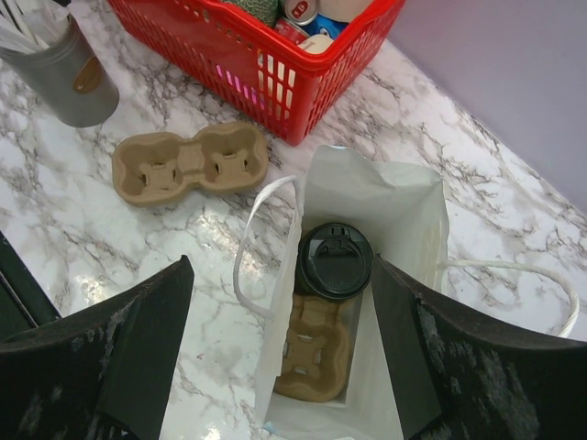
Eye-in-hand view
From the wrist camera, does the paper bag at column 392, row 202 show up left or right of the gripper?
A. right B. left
A
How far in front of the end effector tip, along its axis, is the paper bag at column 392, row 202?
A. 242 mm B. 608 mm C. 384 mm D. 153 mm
D
